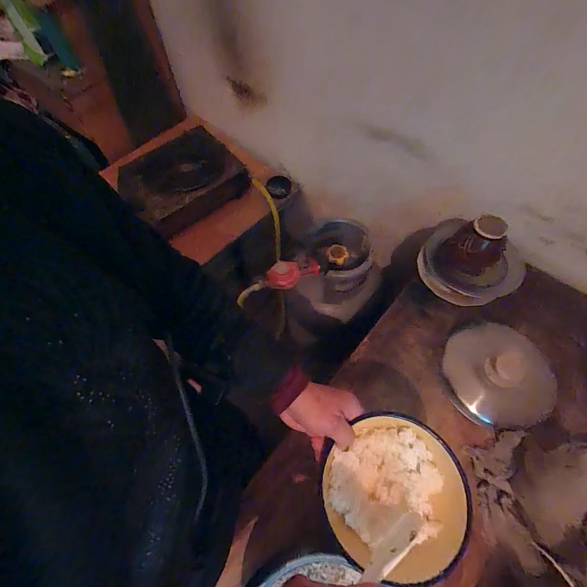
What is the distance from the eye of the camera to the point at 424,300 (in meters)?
0.669

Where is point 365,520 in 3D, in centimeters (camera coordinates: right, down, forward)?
(8.9, 27.9, 37.1)

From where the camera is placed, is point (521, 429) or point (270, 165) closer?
point (521, 429)

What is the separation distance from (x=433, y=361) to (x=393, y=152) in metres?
0.575

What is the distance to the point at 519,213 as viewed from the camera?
694mm

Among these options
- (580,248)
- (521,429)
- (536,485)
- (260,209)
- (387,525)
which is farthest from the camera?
(260,209)

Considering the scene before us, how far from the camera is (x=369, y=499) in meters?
0.377

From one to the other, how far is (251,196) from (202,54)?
1.319 feet

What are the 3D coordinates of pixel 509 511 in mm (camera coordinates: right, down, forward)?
(331, 336, 469)

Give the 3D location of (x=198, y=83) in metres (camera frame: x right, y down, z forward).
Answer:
(-0.312, -0.686, 1.008)

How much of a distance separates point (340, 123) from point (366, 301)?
1.627ft

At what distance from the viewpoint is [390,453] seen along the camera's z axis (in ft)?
1.311

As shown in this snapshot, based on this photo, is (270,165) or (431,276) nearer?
(431,276)

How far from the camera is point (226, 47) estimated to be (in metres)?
0.815

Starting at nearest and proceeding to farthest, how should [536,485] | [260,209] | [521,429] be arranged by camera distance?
[536,485] < [521,429] < [260,209]

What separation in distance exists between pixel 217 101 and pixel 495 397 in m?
1.162

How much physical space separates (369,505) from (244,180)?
963 mm

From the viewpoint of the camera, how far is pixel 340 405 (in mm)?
383

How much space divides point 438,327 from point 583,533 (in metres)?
0.352

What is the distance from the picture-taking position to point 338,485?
1.264ft

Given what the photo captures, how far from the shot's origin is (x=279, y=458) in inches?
20.12

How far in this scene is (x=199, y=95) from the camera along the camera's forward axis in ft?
3.471

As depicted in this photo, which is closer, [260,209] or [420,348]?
[420,348]
